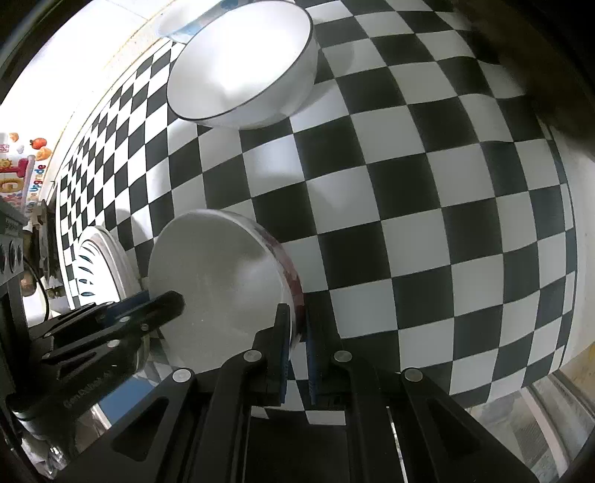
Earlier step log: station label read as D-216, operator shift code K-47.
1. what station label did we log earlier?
The station label logged earlier was D-216.
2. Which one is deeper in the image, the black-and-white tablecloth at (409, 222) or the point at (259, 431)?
the point at (259, 431)
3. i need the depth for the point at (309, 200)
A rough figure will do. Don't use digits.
one hundred fifty millimetres
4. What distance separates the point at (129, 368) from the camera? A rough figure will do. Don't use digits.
eighty-nine millimetres
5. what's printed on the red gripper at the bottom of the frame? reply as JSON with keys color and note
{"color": "black", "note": "The gripper is black, not red; there is faint lettering on its left part, but it's hard to read."}
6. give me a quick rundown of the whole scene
A table with a black-and-white checkered covering has a white bowl with a dark rim near the top and another pale round dish by the gripper. Black gripper parts fill the bottom of the frame. At the left edge there are some partly visible items, including a colorful cartoon-like print.
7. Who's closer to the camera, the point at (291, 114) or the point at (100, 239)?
the point at (291, 114)
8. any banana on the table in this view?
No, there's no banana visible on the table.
